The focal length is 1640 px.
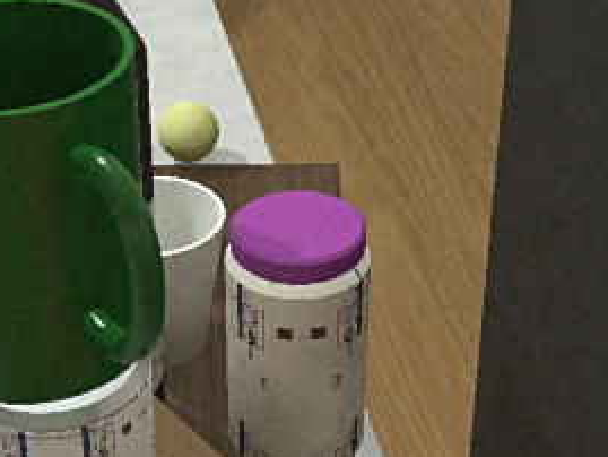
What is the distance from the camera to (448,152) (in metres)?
2.576

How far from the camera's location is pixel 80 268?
49.2cm

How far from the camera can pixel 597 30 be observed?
130.7cm

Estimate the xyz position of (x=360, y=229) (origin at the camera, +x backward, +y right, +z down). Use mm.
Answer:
(-832, 28, 1)

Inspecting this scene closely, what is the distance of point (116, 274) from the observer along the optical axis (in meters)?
0.506

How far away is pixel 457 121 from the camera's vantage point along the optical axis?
8.723ft

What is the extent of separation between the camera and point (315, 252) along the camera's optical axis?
0.814m

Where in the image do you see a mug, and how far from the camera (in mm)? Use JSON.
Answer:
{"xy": [21, 197], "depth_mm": 471}

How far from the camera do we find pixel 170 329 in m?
0.944

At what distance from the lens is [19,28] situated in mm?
524
